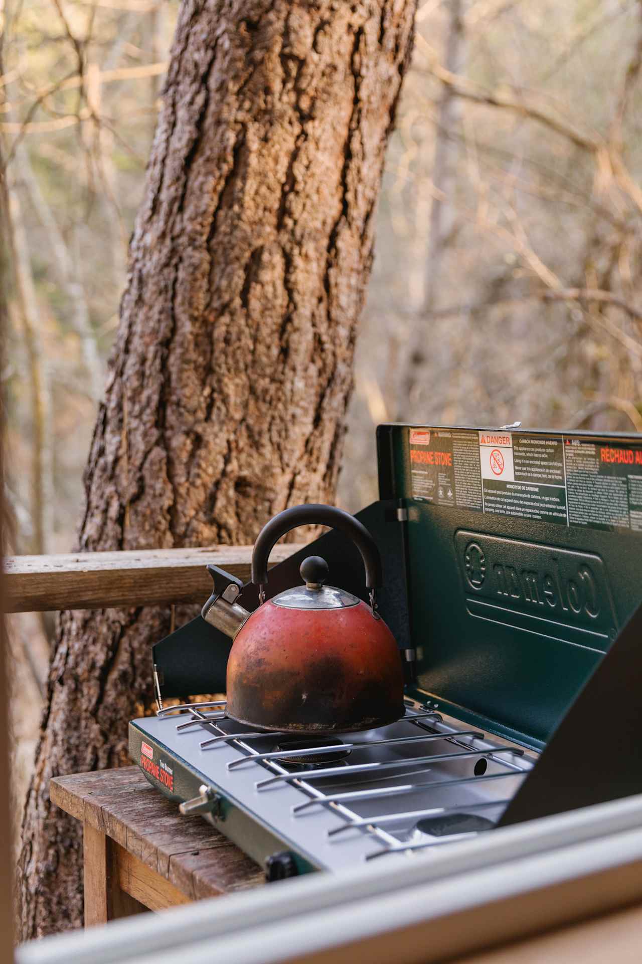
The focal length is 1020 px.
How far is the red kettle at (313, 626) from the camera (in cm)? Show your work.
Edge pixels: (303, 504), (303, 734)
Actual span ≈ 29.8 cm
Apparent span = 734 - 504 = 230 px
Distance = focal length * actual span / apparent span = 1020 * 29.8 / 230 = 132.2 cm
